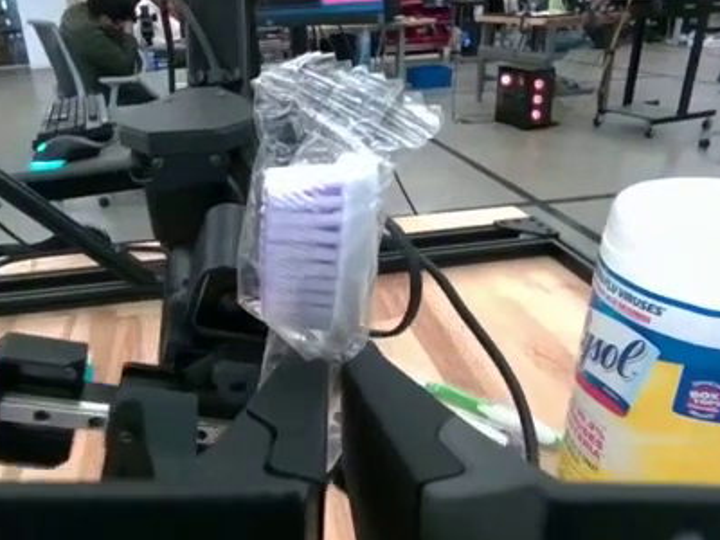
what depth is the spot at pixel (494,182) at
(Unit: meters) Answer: 3.888 meters
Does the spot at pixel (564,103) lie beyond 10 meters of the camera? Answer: No
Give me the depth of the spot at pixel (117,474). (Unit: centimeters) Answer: 20.3 centimeters
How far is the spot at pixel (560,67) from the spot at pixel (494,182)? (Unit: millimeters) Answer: 2627 millimeters
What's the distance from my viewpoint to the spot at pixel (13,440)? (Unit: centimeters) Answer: 21.3 centimeters
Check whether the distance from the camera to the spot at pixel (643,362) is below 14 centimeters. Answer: No
